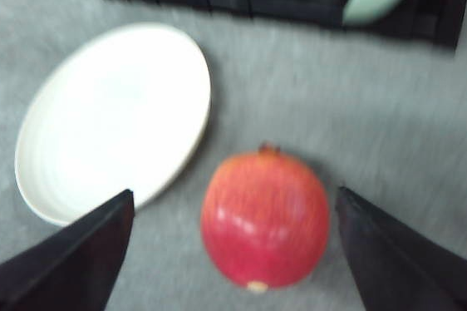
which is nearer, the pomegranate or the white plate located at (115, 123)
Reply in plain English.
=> It looks like the pomegranate is nearer.
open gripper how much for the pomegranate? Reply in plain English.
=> Maybe 2.9 in.
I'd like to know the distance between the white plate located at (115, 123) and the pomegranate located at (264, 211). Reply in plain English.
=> Close to 8.5 in.
